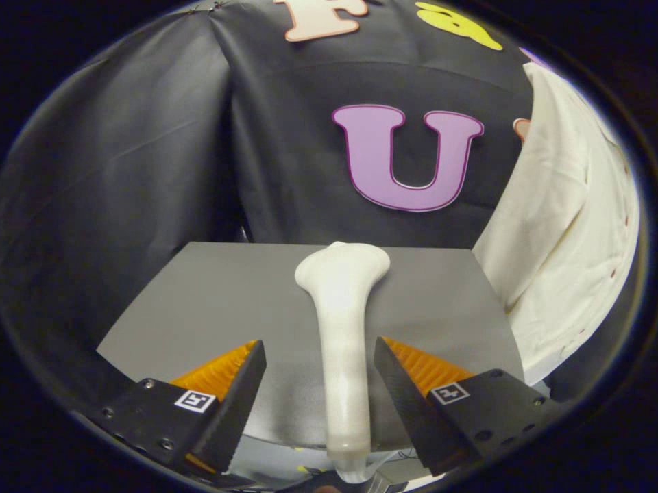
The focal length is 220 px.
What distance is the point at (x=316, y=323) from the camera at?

Approximately 227mm.

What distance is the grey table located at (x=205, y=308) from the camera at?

Approximately 247mm.

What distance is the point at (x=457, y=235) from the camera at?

Approximately 619mm.

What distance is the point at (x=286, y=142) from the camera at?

Approximately 475mm.

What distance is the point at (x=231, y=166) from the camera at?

Approximately 448mm.

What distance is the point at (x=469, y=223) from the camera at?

Approximately 582mm.

